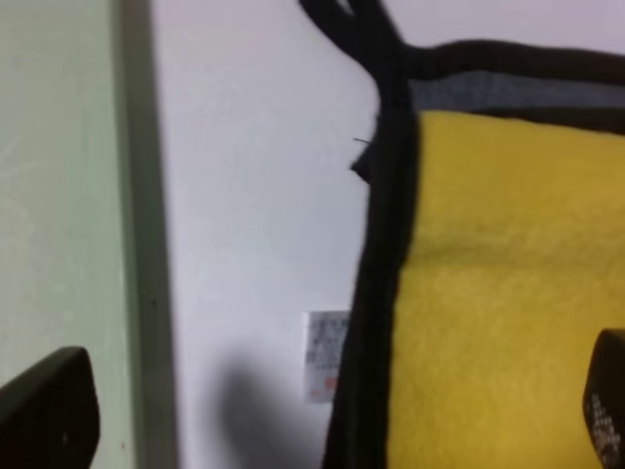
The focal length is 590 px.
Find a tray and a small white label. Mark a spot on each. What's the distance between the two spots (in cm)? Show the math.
Tray: pixel (59, 195), depth ≈ 19.1 cm
Small white label: pixel (327, 357), depth ≈ 17.5 cm
Gap across the image ≈ 9.8 cm
Depth gap = 19.1 − 17.5 = 1.6 cm
Distance = √(gap across the image² + depth gap²) = √(9.8² + 1.6²) = 9.9 cm
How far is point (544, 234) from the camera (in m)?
0.162
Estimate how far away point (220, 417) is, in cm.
17.7
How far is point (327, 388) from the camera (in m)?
0.174
